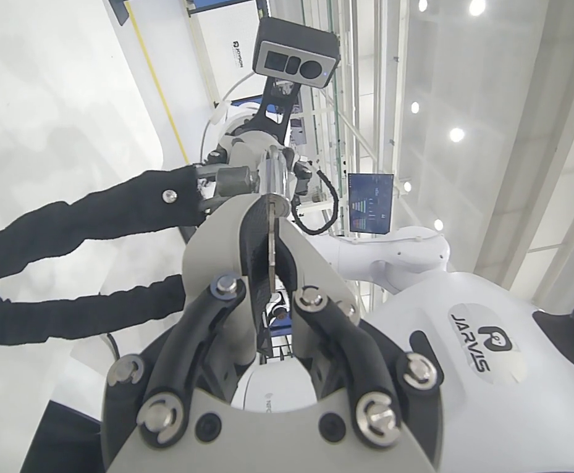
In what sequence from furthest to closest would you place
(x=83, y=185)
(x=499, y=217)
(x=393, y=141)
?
(x=393, y=141) → (x=499, y=217) → (x=83, y=185)

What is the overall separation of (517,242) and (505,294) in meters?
4.863

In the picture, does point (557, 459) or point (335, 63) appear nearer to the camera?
point (335, 63)

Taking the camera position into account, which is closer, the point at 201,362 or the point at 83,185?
the point at 201,362

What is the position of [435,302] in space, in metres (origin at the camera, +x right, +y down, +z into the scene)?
(0.190, 0.085, 0.394)

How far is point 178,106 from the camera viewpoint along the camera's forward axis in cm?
269.0

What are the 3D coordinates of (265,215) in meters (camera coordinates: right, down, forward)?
(-0.009, -0.009, 0.124)

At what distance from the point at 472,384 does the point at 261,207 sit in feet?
1.060

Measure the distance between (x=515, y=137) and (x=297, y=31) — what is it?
4354 millimetres

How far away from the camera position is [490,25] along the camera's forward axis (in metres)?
3.181

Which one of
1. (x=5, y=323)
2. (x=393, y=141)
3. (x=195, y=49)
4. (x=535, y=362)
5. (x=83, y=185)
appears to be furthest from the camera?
(x=393, y=141)

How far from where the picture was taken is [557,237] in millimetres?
3961

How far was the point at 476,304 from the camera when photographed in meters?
0.376

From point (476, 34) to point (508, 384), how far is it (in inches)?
175.36

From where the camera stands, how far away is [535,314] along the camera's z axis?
0.385 meters

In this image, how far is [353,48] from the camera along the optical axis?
4.064 metres

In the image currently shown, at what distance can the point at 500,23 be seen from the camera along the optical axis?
3104mm

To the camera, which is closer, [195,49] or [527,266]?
[195,49]

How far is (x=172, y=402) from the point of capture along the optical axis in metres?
0.062

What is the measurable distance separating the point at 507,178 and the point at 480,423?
448.5cm

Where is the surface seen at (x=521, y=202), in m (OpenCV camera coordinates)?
(3.113, -0.446, 3.969)

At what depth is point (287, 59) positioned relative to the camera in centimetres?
23.4

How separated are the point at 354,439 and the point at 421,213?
5.614m
